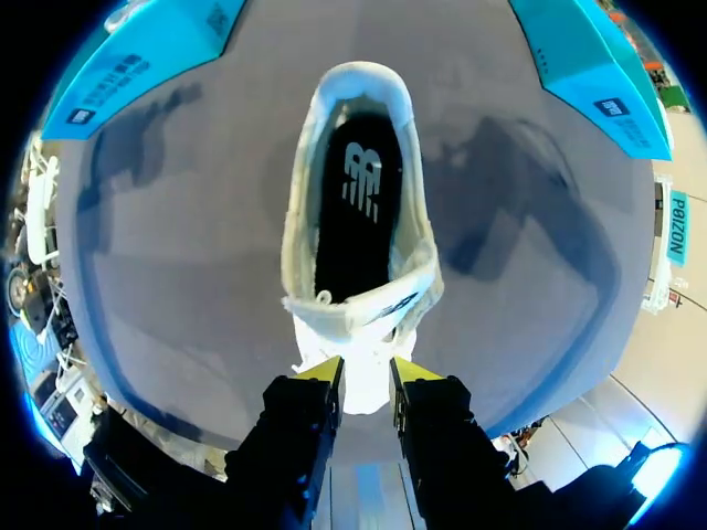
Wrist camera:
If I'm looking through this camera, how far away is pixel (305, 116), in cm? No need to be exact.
18
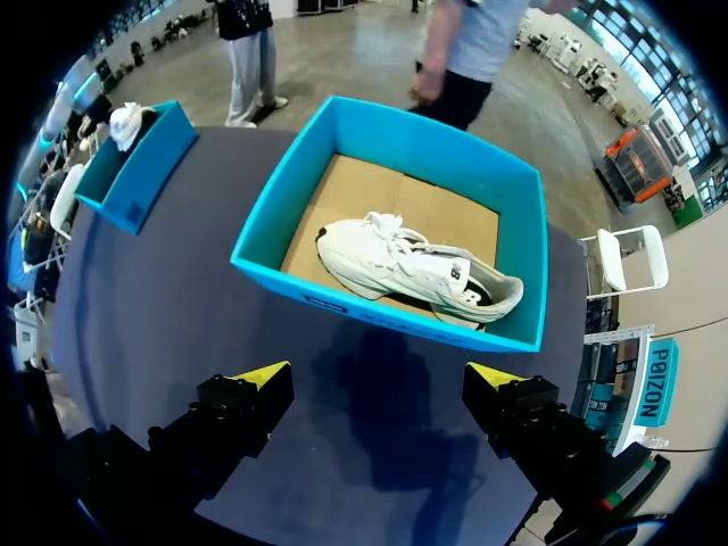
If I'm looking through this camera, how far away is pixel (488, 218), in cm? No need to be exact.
43
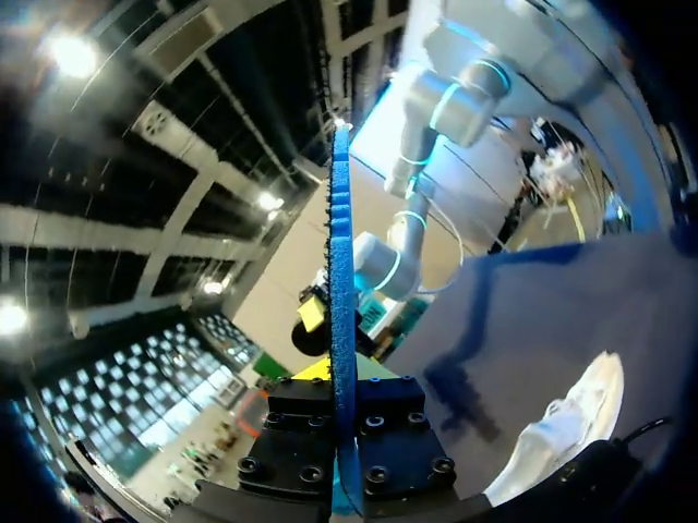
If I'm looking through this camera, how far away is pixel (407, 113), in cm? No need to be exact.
38
